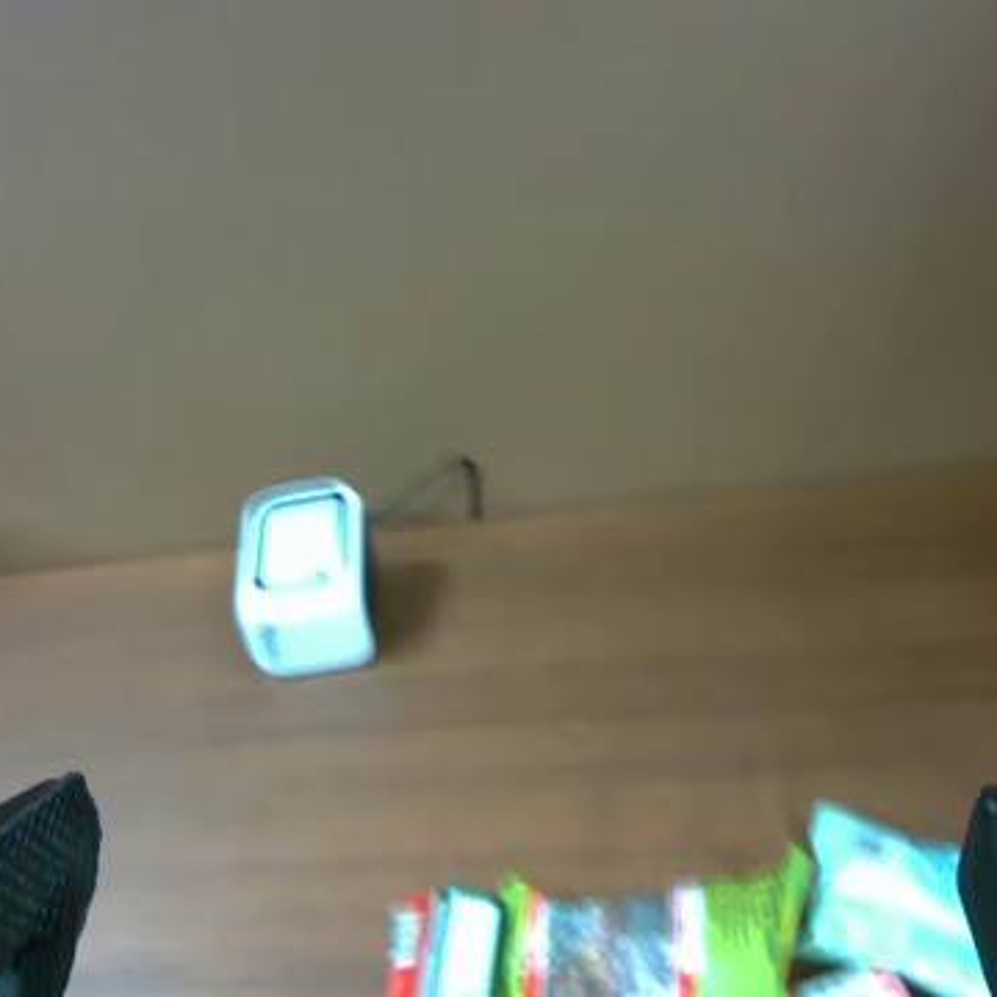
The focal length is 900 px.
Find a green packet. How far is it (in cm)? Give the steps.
Position in the image: (693, 940)
Edge pixels: (508, 922), (798, 922)
Size in pixels = 798 - 508 = 290 px
Actual size ≈ 14.0 cm
Depth = focal length * actual size / size in pixels = 900 * 14.0 / 290 = 43.4 cm
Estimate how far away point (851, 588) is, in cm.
63.0
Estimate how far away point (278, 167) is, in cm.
61.4
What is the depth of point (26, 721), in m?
0.67
